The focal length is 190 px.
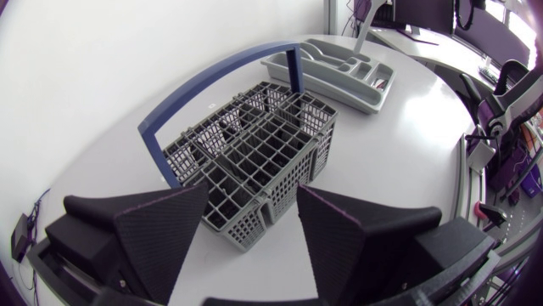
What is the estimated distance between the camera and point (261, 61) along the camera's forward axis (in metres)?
0.532

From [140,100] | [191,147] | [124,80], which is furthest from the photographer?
[140,100]

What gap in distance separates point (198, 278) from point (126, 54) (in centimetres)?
64.4

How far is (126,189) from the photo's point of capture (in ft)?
1.114

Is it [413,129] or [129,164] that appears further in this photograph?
[129,164]

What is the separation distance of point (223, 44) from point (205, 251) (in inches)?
29.73

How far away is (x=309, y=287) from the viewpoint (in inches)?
7.76

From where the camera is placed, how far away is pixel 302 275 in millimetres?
211

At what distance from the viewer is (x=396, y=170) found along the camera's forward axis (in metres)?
0.300

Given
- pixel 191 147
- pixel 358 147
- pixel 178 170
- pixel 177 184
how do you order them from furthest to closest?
pixel 358 147, pixel 191 147, pixel 178 170, pixel 177 184

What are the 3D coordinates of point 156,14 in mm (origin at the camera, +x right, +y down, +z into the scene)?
(-358, -414, 472)

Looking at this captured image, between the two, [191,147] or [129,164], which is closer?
[191,147]

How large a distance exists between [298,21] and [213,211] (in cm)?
116.5

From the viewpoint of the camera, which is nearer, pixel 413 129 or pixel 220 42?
pixel 413 129

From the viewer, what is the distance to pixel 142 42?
491 millimetres

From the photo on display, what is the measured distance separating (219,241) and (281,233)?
95 mm

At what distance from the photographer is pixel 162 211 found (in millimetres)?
63

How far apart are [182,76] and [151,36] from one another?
0.208m

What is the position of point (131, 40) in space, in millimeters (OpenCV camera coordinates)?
(-428, -319, 457)

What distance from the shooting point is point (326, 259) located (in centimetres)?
6.6

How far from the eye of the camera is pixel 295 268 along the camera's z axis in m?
0.221

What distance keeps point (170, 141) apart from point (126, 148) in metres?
0.151

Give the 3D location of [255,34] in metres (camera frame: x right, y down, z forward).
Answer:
(-0.038, -0.502, 0.834)
